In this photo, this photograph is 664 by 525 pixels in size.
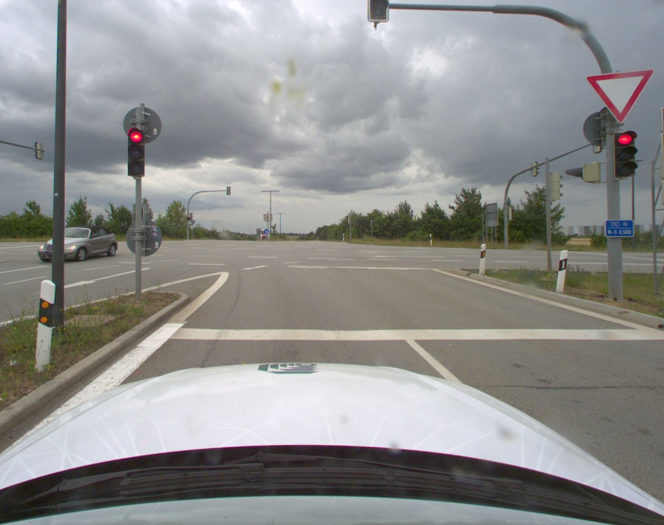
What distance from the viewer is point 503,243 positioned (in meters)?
32.4

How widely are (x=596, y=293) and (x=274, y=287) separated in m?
7.20

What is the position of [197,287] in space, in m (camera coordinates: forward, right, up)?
(8.68, -3.40, -0.62)

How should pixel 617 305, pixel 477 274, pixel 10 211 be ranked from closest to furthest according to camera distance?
pixel 617 305
pixel 477 274
pixel 10 211

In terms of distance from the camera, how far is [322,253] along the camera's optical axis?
70.1ft

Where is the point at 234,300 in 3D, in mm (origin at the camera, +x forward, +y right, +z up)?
(7461, -2087, -794)

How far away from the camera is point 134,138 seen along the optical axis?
20.3 feet

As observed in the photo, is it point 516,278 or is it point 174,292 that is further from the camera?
point 516,278

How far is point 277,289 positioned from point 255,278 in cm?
169

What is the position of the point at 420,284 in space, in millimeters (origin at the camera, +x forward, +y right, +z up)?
(10207, 2293, -564)

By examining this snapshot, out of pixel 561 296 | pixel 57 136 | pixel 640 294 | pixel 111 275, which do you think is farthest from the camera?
pixel 111 275

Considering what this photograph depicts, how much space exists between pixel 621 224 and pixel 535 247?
80.8 ft

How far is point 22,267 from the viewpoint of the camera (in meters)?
11.9

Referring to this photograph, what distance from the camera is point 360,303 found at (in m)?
7.54

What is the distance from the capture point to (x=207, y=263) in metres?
14.5

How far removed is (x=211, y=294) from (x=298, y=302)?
2176 millimetres

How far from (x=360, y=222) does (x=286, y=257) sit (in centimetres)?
3311

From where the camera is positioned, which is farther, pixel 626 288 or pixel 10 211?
pixel 10 211

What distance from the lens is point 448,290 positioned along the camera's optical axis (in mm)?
9290

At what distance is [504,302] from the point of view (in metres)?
7.94

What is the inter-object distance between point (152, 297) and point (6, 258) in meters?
13.5

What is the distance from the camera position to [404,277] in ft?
38.0

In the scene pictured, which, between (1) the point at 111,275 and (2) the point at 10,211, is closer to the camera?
(1) the point at 111,275
